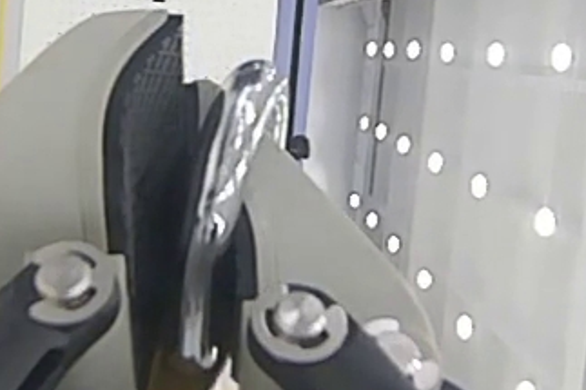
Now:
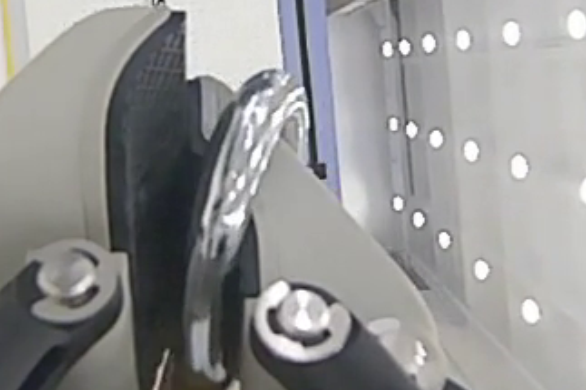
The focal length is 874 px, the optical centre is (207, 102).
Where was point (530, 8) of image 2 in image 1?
[518, 32]
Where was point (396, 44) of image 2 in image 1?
[381, 45]
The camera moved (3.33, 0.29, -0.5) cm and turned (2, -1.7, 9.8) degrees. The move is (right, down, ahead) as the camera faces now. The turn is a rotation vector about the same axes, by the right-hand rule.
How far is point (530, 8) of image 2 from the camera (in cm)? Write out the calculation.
Same point in image 1: (518, 32)
Lens distortion: small
With the camera's turn undone = (518, 32) rotated by (-2, 1.7, -9.8) degrees = (532, 7)
Shift in x = 532 - 530 = 2 px, too small to triangulate
Depth by eye: about 892.6 cm
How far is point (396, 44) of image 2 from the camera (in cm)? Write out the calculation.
Same point in image 1: (381, 45)
Lens distortion: small
With the camera's turn undone = (381, 45) rotated by (-2, 1.7, -9.8) degrees = (398, 44)
Shift in x = 398 - 396 = 2 px, too small to triangulate
Depth by eye: about 984.1 cm
